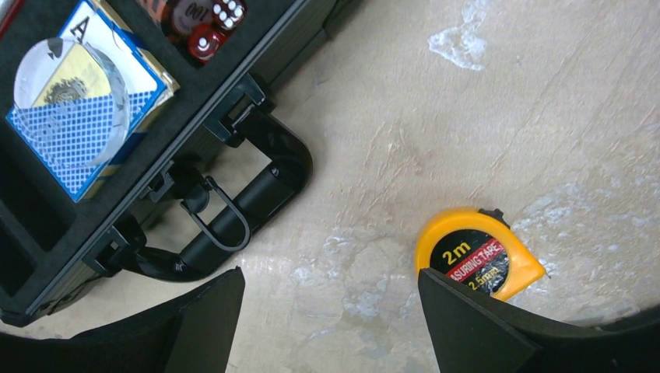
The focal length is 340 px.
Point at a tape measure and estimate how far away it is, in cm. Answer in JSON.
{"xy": [471, 248], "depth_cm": 17.8}
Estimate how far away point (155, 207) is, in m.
0.213
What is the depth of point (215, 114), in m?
0.171
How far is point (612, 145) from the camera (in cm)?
17.3
